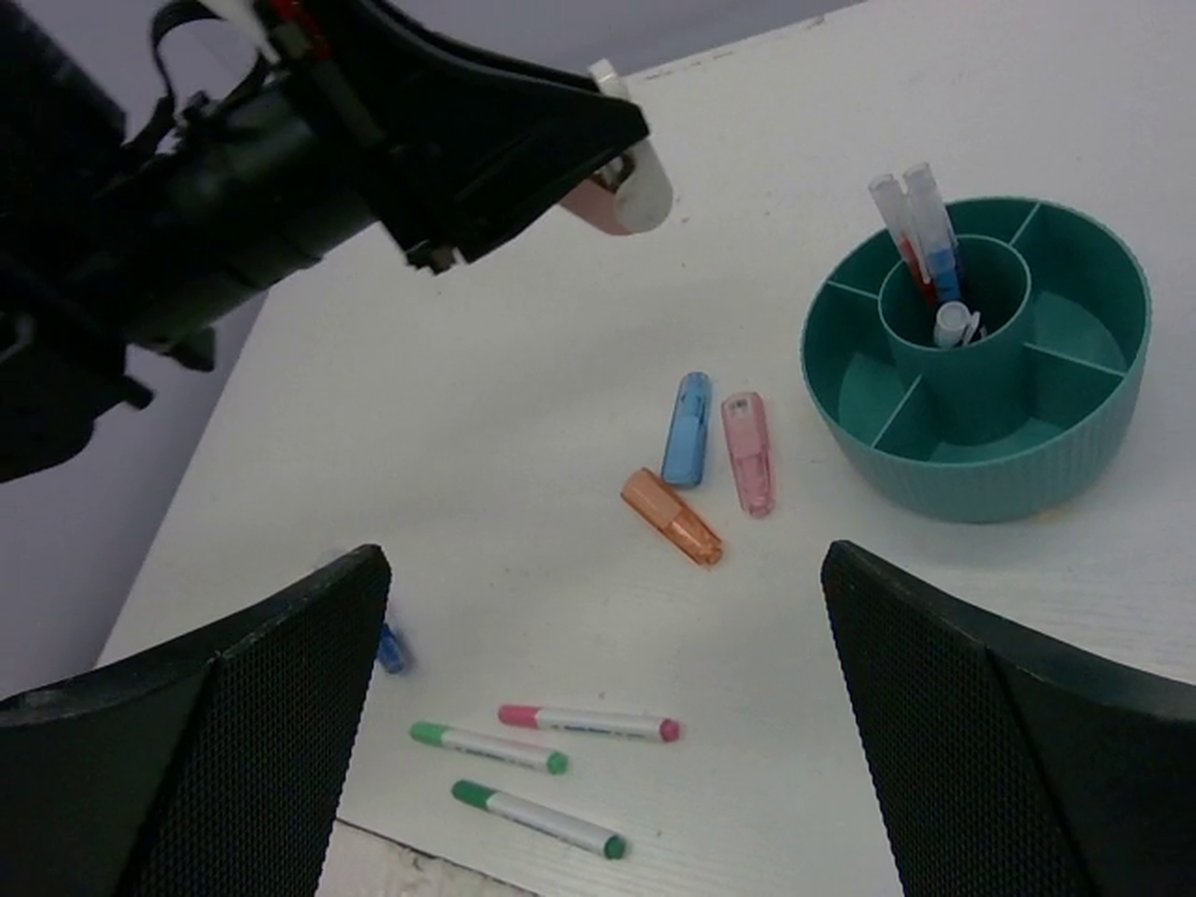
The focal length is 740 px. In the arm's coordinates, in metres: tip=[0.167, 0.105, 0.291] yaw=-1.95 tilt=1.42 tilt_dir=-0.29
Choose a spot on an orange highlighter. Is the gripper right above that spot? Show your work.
Orange highlighter: at (645, 490)
Where the gripper would land: (886, 744)
Offset right in the picture ~ -0.122 m
Offset up in the picture ~ 0.165 m
Picture right, in the arm's axes = (cos(yaw), sin(yaw)) = (cos(-1.95), sin(-1.95)) = (-0.370, -0.929)
Picture up, in the arm's axes = (-sin(yaw), cos(yaw)) = (0.929, -0.370)
Move = offset right * picture right + offset up * picture up = -0.122 * (-0.370, -0.929) + 0.165 * (0.929, -0.370) = (0.198, 0.052) m
Target = tip + move = (0.167, 0.105) + (0.198, 0.052) = (0.365, 0.157) m
Distance to move = sqrt(0.198**2 + 0.052**2) = 0.205 m
Lined up (within 0.02 m)? 0.205 >= 0.02, so no
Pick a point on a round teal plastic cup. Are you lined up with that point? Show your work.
Round teal plastic cup: at (985, 430)
Where the gripper would land: (886, 744)
Offset right in the picture ~ 0.081 m
Offset up in the picture ~ 0.138 m
Picture right, in the arm's axes = (cos(yaw), sin(yaw)) = (cos(-1.95), sin(-1.95)) = (-0.370, -0.929)
Picture up, in the arm's axes = (-sin(yaw), cos(yaw)) = (0.929, -0.370)
Move = offset right * picture right + offset up * picture up = 0.081 * (-0.370, -0.929) + 0.138 * (0.929, -0.370) = (0.098, -0.126) m
Target = tip + move = (0.167, 0.105) + (0.098, -0.126) = (0.265, -0.021) m
Distance to move = sqrt(0.098**2 + (-0.126)**2) = 0.160 m
Lined up (within 0.02 m)? 0.160 >= 0.02, so no
